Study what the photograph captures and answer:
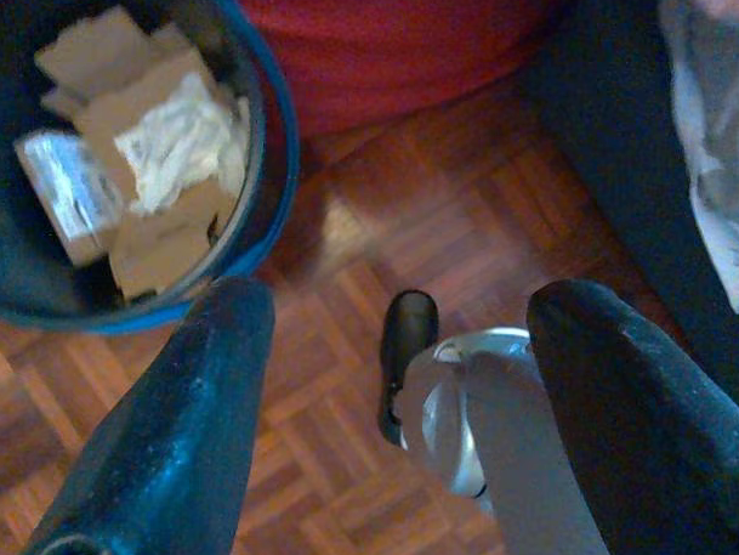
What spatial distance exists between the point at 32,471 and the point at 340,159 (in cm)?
60.2

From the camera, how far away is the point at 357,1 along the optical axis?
0.39 m

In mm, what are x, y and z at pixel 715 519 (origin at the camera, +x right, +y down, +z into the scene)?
(38, 27, 54)

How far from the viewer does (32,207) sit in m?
0.49

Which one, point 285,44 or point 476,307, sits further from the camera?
point 476,307

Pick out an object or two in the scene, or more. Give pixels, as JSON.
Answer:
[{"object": "bin", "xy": [273, 143]}]

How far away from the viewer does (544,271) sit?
0.65 metres

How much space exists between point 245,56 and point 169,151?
169 mm

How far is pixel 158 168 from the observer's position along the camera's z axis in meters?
0.50

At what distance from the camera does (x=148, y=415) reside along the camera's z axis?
0.06m

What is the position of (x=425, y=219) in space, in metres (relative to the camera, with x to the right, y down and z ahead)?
(0.073, -0.078, 0.653)

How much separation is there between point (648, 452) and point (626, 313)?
0.92 inches

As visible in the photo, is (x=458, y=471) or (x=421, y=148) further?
(x=421, y=148)

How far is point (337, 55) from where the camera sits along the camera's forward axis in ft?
1.45

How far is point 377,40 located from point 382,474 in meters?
0.53

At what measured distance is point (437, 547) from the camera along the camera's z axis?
664 millimetres

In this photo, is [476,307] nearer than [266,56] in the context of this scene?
No

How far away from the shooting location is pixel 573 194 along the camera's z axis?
646 millimetres
